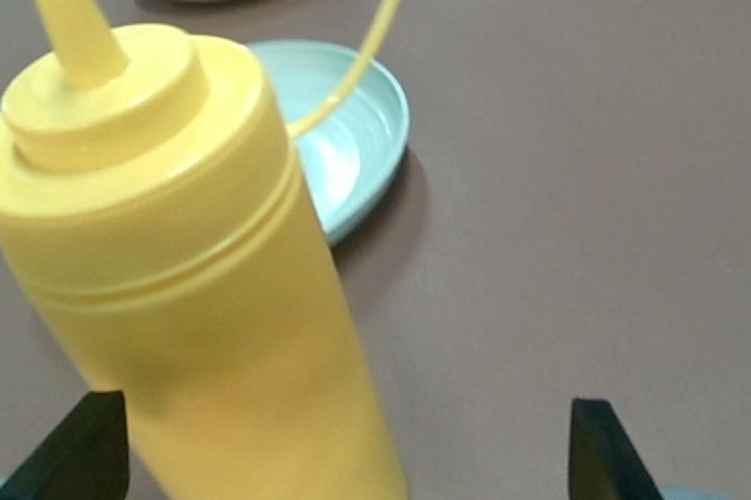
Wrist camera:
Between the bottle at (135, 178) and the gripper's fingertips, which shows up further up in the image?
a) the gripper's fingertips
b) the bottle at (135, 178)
b) the bottle at (135, 178)
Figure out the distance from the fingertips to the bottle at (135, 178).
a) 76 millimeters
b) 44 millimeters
a) 76 millimeters
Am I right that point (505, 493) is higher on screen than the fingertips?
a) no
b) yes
a) no
